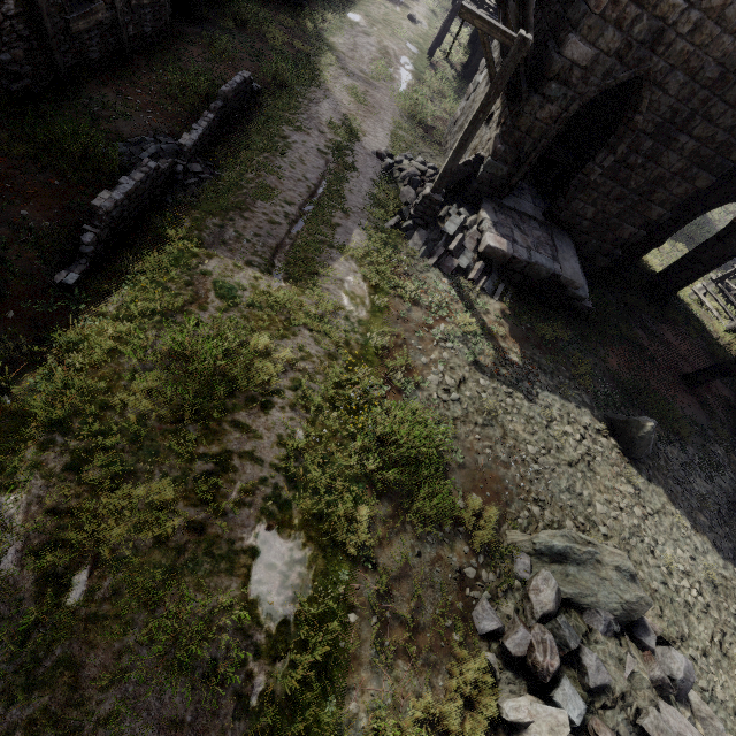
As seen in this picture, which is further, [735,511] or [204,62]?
[204,62]

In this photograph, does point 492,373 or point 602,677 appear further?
point 492,373

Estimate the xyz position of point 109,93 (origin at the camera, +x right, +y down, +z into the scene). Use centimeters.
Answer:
(-635, -675, 905)

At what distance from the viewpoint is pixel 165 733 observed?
3625 millimetres

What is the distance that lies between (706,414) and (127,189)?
17.0 metres

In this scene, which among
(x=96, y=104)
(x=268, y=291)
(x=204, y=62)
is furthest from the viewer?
(x=204, y=62)

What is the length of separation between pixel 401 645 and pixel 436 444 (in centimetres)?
296

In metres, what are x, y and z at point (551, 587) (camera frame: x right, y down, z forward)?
(2.89, 3.46, 5.80)

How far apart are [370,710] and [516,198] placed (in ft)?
43.3

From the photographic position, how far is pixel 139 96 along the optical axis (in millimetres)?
9461

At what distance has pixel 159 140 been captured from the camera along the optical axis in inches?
333

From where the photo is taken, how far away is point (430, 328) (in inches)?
347

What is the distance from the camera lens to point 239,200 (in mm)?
8516

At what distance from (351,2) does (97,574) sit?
89.3 feet

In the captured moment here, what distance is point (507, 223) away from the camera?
11.2 metres

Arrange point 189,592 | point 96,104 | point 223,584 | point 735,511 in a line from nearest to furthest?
point 189,592 < point 223,584 < point 96,104 < point 735,511

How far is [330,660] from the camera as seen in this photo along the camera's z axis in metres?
4.52

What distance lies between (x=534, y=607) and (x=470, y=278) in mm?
7870

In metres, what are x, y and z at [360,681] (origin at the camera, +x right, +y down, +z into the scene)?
(-0.09, 3.87, 4.55)

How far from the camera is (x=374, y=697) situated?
14.8 ft

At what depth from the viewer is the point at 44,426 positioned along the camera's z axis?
4590 mm

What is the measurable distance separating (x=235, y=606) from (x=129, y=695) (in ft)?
3.77
